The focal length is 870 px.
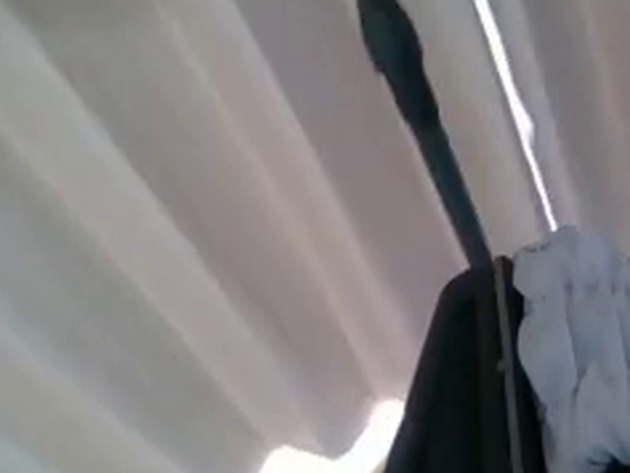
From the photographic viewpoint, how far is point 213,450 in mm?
1158

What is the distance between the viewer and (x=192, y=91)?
31.52 inches

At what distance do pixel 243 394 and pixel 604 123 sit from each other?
21.32 inches

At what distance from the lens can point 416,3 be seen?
0.767 metres

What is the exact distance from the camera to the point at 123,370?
102.4 centimetres

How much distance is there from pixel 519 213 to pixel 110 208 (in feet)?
1.367

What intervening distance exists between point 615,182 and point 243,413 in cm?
54.5

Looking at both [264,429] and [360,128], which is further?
[264,429]

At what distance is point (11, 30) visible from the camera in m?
0.735

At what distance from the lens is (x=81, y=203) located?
854 mm

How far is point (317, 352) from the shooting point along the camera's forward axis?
1.057 meters

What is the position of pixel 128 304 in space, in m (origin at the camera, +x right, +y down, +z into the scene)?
(-0.192, 0.074, 0.956)

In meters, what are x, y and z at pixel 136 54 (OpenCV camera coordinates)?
(-0.142, -0.149, 0.770)

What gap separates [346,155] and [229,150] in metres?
0.111

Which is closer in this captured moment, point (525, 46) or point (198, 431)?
point (525, 46)

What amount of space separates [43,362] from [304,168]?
37.2cm

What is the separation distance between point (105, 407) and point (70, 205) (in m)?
0.308

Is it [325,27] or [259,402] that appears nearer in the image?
[325,27]

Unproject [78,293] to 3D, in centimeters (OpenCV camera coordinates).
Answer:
(-23.6, 6.1, 93.3)

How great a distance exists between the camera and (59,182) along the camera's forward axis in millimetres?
835

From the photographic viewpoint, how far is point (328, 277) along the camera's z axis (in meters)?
0.976
